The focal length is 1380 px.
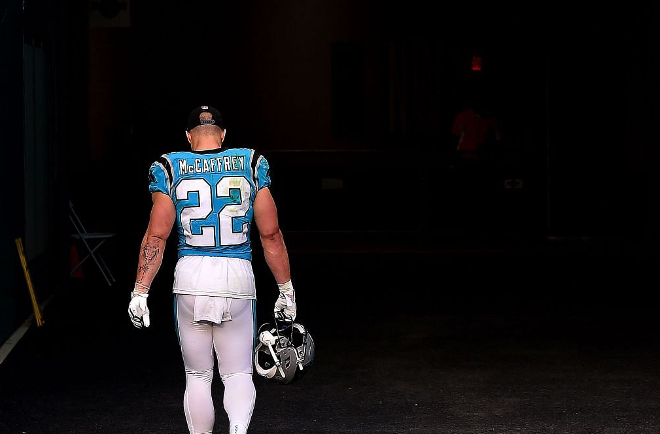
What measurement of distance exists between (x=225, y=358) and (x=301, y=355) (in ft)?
1.30

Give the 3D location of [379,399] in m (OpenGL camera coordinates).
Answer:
(0.32, -1.19, -8.95)

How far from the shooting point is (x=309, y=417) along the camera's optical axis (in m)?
8.38

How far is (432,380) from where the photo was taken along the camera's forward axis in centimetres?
960

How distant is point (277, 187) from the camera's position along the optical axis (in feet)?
63.8

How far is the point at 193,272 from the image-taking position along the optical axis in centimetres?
651

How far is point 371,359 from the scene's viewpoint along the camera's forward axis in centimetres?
1037

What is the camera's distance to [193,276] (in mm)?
6500

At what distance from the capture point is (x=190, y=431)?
21.7 ft

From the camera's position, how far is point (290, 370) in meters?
6.76

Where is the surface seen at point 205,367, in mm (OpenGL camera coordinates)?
(-602, -731, -6652)

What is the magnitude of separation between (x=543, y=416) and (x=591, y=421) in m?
0.31

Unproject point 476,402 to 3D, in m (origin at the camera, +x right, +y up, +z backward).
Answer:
(0.94, -1.19, -8.87)

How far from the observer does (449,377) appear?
31.9 feet
